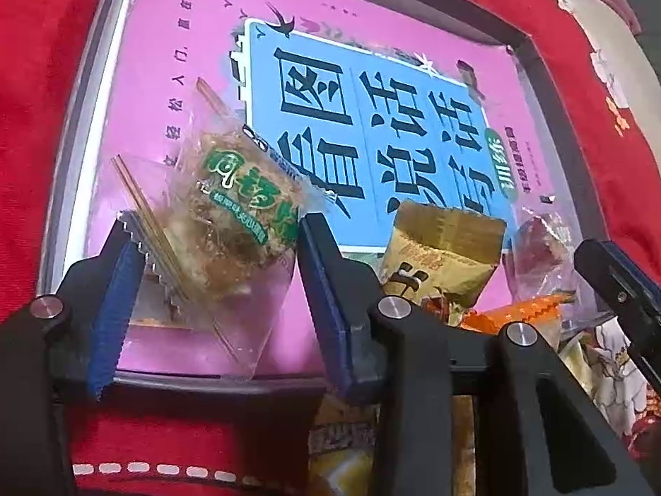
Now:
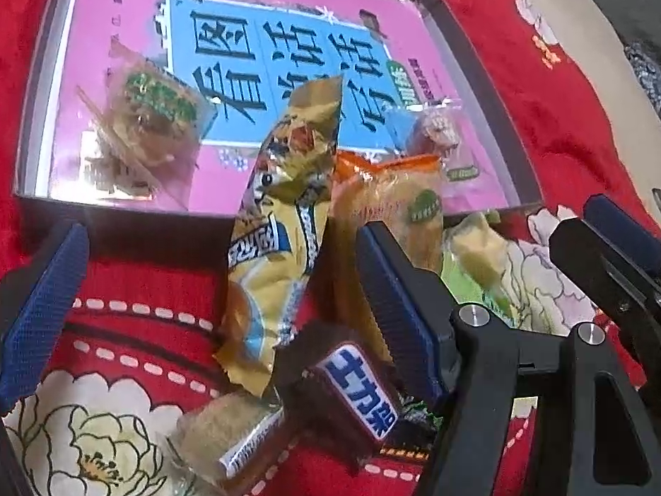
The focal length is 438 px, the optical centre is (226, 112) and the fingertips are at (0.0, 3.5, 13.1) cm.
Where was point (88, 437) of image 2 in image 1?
out of view
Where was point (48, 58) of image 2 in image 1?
[88, 100]
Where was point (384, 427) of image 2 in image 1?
out of view
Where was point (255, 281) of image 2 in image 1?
[347, 478]
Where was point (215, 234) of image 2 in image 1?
[296, 408]
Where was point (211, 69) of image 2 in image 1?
[300, 136]
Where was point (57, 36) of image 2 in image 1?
[101, 68]
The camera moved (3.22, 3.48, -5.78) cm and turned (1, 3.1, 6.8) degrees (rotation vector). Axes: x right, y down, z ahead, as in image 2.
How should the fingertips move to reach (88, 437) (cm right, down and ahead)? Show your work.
In image 1: out of view, so can't triangulate
Depth by eye ≈ 11.6 cm
Right of the camera ≈ -4.8 cm
Down from the camera ≈ 11.4 cm
From the fingertips = (right, down, depth) - fingertips = (-4.8, 11.4, 11.6) - (0.0, 3.5, 13.1) = (-4.8, 7.9, -1.5) cm
Between the fingers? no
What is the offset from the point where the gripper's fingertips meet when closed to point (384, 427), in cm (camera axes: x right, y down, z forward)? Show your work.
In image 1: out of view, so can't triangulate
Depth by eye ≈ 12.9 cm
Right of the camera ≈ 6.1 cm
Down from the camera ≈ 12.2 cm
From the fingertips = (right, down, depth) - fingertips = (6.1, 12.2, 12.9) - (0.0, 3.5, 13.1) = (6.1, 8.7, -0.2) cm
Between the fingers? no
